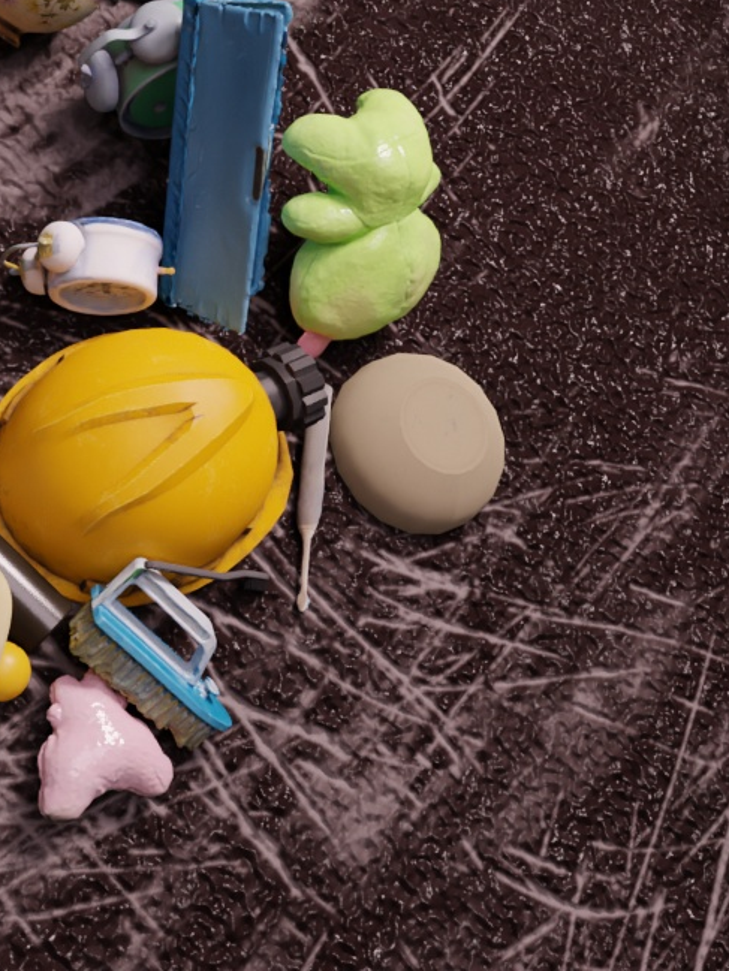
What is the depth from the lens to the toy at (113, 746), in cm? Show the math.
Opposite edges: (72, 676), (72, 820)
Physical size parallel to the image plane ≈ 9.7 cm
Size in the image = 820 - 676 = 144 px
Focal length ≈ 1370 px
Depth = focal length * physical size / size in the image = 1370 * 9.7 / 144 = 92.3 cm
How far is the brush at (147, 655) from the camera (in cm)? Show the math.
Opposite edges: (91, 595), (232, 720)
Physical size parallel to the image plane ≈ 12.9 cm
Size in the image = sqrt((232 - 91)^2 + (720 - 595)^2) = 188 px
Depth = focal length * physical size / size in the image = 1370 * 12.9 / 188 = 94.0 cm
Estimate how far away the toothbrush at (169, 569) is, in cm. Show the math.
Opposite edges: (145, 569), (271, 581)
Physical size parallel to the image plane ≈ 8.9 cm
Size in the image = sqrt((271 - 145)^2 + (581 - 569)^2) = 127 px
Depth = focal length * physical size / size in the image = 1370 * 8.9 / 127 = 96.0 cm
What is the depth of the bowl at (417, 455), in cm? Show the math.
Opposite edges: (417, 353), (417, 533)
Physical size parallel to the image plane ≈ 14.5 cm
Size in the image = 533 - 353 = 180 px
Depth = focal length * physical size / size in the image = 1370 * 14.5 / 180 = 110.4 cm
